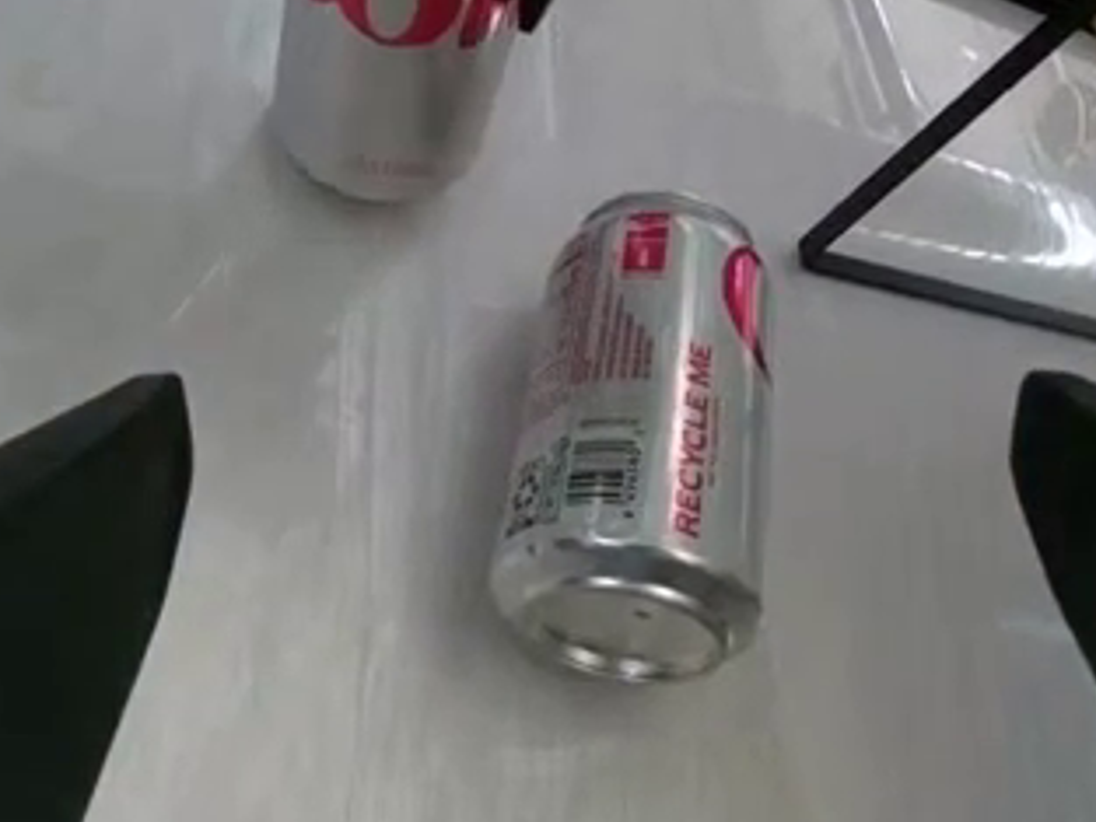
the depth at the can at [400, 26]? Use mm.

283 millimeters

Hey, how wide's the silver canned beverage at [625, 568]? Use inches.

2.4 inches

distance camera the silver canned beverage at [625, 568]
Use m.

0.249 meters

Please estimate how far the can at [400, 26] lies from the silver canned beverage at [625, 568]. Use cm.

14.1 centimeters

